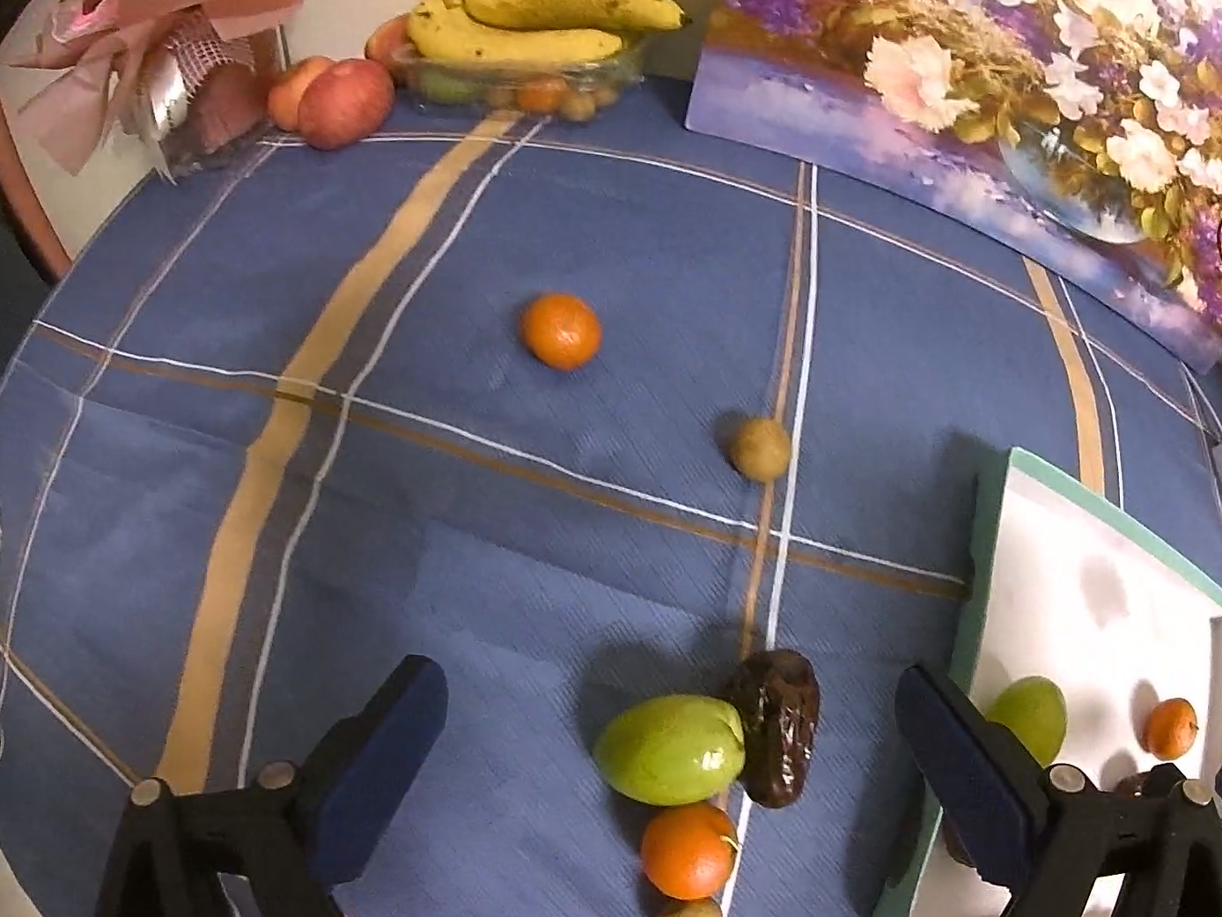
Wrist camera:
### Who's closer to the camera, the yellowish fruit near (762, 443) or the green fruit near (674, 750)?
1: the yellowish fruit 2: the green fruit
2

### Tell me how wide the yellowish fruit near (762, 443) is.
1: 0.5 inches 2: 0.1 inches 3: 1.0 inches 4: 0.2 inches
3

